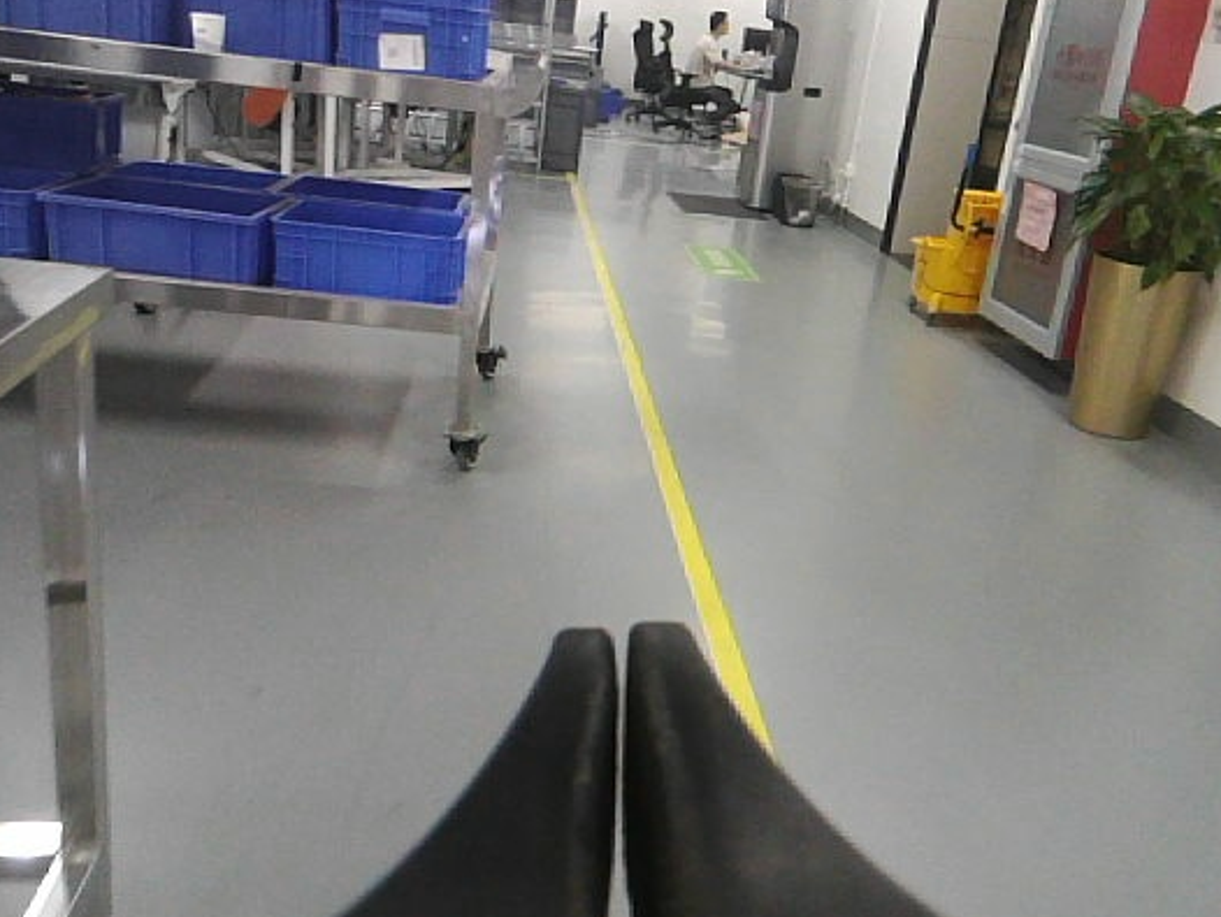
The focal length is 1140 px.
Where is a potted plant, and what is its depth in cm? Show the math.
Position in the image: (1154, 200)
Opposite edges: (1154, 400), (1178, 108)
Size in pixels = sqrt((1178 - 1154)^2 + (400 - 108)^2) = 293 px
Actual size ≈ 85.2 cm
Depth = focal length * actual size / size in pixels = 1140 * 85.2 / 293 = 331.5 cm
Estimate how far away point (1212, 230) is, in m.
3.258
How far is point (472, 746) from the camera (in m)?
1.689
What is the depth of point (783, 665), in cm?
202.0
